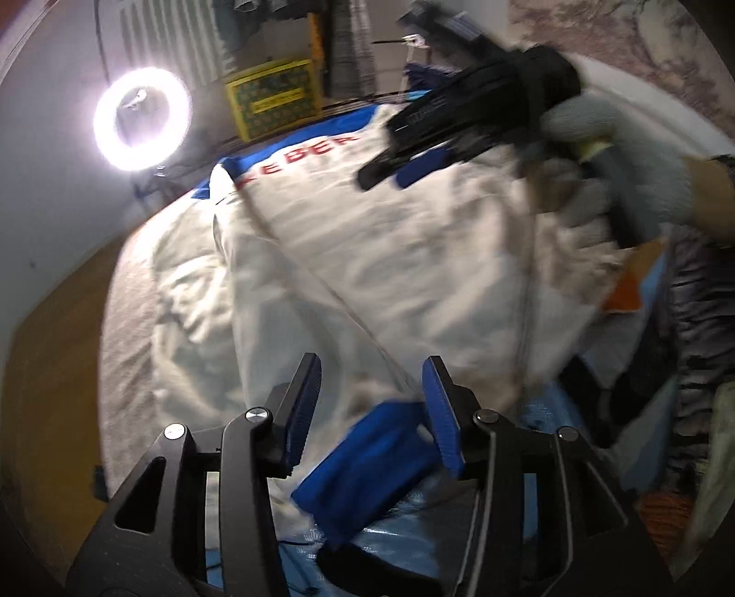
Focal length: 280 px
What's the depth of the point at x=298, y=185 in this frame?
17.2 inches
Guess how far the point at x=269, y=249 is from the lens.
11.7 inches
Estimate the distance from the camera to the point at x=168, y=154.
20.8 inches
